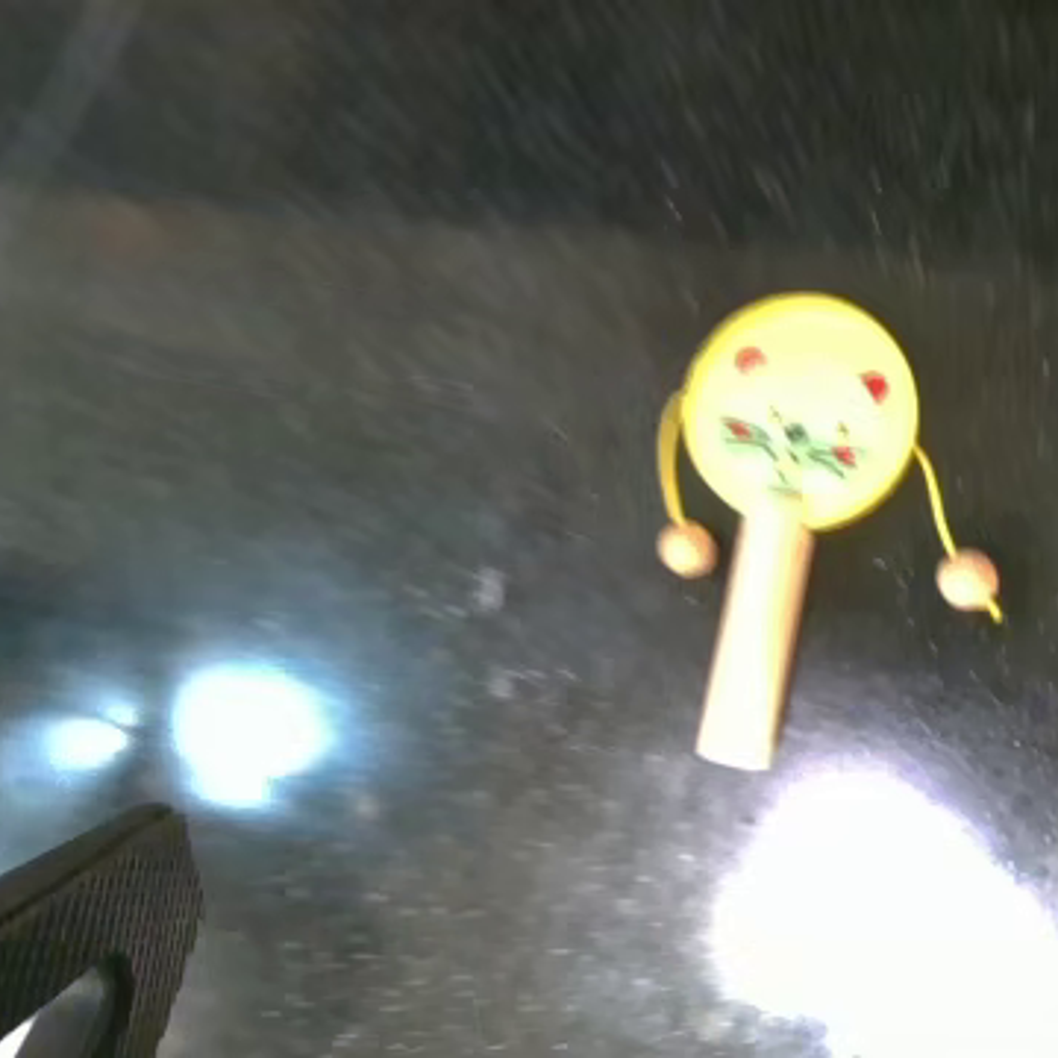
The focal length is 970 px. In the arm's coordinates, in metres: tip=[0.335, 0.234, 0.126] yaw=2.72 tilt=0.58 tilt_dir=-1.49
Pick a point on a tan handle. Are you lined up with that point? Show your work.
Tan handle: at (750, 680)
Where the gripper would land: (820, 689)
Offset right in the picture ~ -0.011 m
Offset up in the picture ~ 0.004 m
Picture right, in the arm's axes = (cos(yaw), sin(yaw)) = (cos(2.72), sin(2.72)) = (-0.912, 0.409)
Picture up, in the arm's axes = (-sin(yaw), cos(yaw)) = (-0.409, -0.912)
Move = offset right * picture right + offset up * picture up = -0.011 * (-0.912, 0.409) + 0.004 * (-0.409, -0.912) = (0.008, -0.008) m
Goal = tip + move = (0.335, 0.234) + (0.008, -0.008) = (0.343, 0.226) m
Distance to move = sqrt(0.008**2 + (-0.008)**2) = 0.011 m
Lined up (within 0.02 m)? 0.011 < 0.02, so yes
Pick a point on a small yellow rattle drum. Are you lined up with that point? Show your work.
Small yellow rattle drum: at (789, 412)
Where the gripper would land: (820, 689)
Offset right in the picture ~ -0.006 m
Offset up in the picture ~ 0.058 m
Picture right, in the arm's axes = (cos(yaw), sin(yaw)) = (cos(2.72), sin(2.72)) = (-0.912, 0.409)
Picture up, in the arm's axes = (-sin(yaw), cos(yaw)) = (-0.409, -0.912)
Move = offset right * picture right + offset up * picture up = -0.006 * (-0.912, 0.409) + 0.058 * (-0.409, -0.912) = (-0.018, -0.055) m
Goal = tip + move = (0.335, 0.234) + (-0.018, -0.055) = (0.317, 0.179) m
Distance to move = sqrt((-0.018)**2 + (-0.055)**2) = 0.058 m
Lined up (within 0.02 m)? 0.058 >= 0.02, so no
